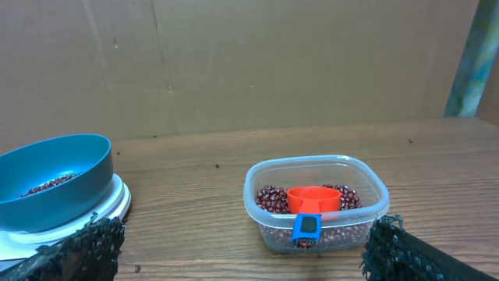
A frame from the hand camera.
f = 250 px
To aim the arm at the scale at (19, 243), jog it 10.9 inches to the left and 6.7 inches down.
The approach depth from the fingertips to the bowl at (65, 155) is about 11.2 inches.
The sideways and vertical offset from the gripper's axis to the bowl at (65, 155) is 11.7 inches to the left and 4.8 inches down.
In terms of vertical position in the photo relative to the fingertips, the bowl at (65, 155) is further up.
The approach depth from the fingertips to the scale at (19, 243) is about 6.0 inches.
